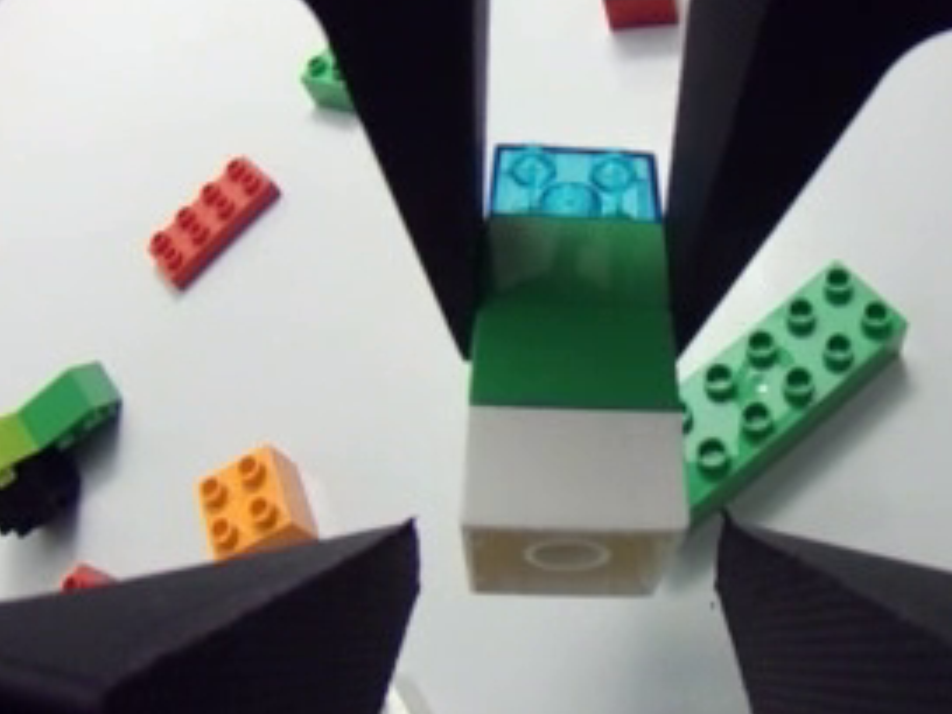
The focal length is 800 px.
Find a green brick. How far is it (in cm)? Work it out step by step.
Pixel: (775, 386)
Opposite edges: (737, 344), (811, 433)
Apparent size = sqrt((811 - 737)^2 + (433 - 344)^2) = 116 px
True size ≈ 3.3 cm
Depth = focal length * true size / apparent size = 800 * 3.3 / 116 = 22.8 cm
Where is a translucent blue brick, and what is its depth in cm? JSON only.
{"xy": [547, 180], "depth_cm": 14.4}
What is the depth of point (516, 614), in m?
0.221
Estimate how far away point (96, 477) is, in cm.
28.2
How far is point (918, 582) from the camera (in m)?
0.072
